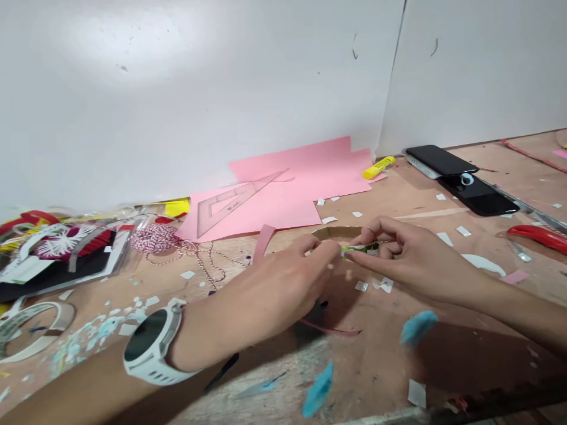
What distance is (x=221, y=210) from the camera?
427 mm

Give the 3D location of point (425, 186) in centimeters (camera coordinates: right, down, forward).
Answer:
(32.9, -8.0, 39.7)

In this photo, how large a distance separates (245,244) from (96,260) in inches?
12.33

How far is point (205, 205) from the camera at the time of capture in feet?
1.515

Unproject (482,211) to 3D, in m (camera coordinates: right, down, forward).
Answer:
(0.385, -0.003, 0.321)

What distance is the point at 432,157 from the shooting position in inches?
15.74

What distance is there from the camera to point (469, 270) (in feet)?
0.471

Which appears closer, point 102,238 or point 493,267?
point 493,267

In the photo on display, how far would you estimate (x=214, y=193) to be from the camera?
19.06 inches

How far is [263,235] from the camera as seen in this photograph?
345 mm

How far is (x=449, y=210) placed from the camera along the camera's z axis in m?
0.338

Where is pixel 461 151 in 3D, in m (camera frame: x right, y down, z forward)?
(0.496, -0.223, 0.468)

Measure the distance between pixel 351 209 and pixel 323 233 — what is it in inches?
4.70

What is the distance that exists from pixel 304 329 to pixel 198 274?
0.206 m

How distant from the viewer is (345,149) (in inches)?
17.63

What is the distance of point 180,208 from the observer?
0.481m

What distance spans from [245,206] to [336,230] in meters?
0.214

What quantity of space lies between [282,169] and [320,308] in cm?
38.3

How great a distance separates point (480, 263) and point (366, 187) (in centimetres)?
27.1
